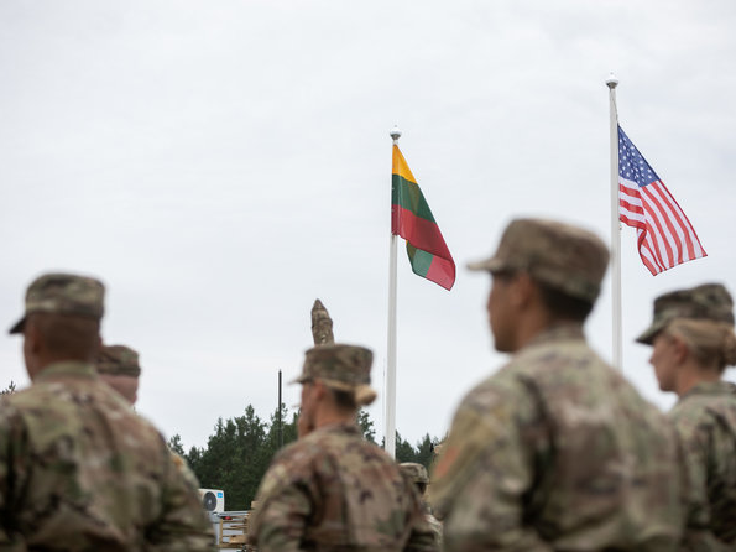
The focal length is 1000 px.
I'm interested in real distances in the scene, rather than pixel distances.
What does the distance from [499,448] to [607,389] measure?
45 cm

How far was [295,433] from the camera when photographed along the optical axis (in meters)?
74.0

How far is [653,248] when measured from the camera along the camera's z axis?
14.7 meters

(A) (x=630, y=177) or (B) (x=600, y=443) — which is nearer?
(B) (x=600, y=443)

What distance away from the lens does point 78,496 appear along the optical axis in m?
3.76

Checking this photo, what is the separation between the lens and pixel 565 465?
295cm

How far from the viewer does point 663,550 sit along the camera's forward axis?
10.0 feet

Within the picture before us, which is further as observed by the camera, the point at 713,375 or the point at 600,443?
the point at 713,375

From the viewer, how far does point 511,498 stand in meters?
2.87

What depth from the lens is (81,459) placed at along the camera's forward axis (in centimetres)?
380

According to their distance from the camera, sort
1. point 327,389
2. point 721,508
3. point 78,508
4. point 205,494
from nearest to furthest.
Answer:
point 78,508 → point 721,508 → point 327,389 → point 205,494

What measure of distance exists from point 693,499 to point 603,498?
1433 mm

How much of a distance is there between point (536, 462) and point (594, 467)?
6.8 inches

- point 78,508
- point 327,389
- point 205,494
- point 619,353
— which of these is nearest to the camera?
point 78,508

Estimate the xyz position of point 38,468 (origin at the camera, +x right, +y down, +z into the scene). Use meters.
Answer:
(-1.21, 0.71, 3.70)

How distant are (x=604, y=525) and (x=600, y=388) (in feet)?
1.35

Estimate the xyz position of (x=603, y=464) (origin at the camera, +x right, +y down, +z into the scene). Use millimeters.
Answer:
(701, 563, 2972)

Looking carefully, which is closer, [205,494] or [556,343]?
[556,343]

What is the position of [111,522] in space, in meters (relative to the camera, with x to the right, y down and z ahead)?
(-0.98, 0.95, 3.84)

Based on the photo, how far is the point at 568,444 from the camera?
2.95 metres

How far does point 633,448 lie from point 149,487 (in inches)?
78.6

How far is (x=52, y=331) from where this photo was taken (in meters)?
4.05

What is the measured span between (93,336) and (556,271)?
1979mm
